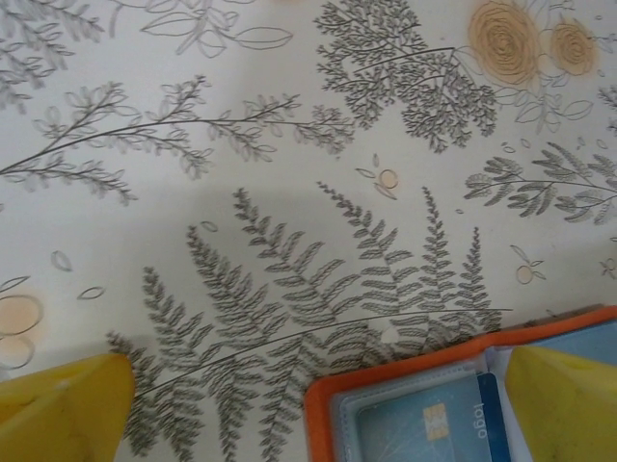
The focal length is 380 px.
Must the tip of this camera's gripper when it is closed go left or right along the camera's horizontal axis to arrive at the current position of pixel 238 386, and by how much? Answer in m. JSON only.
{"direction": "left", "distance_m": 0.025}

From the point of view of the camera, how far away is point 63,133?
0.111 m

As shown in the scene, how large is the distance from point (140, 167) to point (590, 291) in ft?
0.633

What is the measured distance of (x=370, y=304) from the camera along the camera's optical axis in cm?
13.6

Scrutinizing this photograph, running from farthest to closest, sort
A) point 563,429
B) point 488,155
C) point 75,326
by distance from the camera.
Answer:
point 488,155, point 75,326, point 563,429

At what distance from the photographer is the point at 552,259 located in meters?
0.164

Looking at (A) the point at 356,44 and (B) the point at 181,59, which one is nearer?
(B) the point at 181,59

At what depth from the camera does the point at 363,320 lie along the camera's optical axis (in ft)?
0.440

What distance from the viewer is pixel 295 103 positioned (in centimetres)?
13.5

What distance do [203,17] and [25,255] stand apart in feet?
0.309

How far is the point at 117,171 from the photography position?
115 millimetres

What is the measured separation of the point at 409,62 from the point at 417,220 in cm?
6.5

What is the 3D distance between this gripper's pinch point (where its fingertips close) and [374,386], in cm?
3.7

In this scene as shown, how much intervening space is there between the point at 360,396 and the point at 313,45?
12.4 cm

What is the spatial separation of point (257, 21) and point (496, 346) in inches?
5.83

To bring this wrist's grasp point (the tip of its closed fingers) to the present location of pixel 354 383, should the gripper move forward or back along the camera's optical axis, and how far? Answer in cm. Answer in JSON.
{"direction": "forward", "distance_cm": 3.2}

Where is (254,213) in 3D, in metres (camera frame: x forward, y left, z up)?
(0.126, 0.019, 0.006)

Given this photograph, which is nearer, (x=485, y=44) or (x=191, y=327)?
(x=191, y=327)

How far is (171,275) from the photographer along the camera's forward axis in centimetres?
11.6

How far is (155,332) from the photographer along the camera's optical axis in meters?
0.113

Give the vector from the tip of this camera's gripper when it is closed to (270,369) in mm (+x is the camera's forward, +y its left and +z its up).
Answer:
(29, 15, -11)

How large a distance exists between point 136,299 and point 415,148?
0.114 m

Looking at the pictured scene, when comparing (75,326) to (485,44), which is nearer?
(75,326)

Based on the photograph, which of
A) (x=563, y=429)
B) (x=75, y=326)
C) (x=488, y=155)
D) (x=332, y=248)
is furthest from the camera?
(x=488, y=155)

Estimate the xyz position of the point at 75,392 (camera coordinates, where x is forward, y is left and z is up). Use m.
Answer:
(0.074, 0.047, -0.032)

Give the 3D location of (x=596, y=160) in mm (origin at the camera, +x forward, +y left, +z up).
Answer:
(178, -136, 34)

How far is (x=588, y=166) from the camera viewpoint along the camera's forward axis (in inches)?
6.93
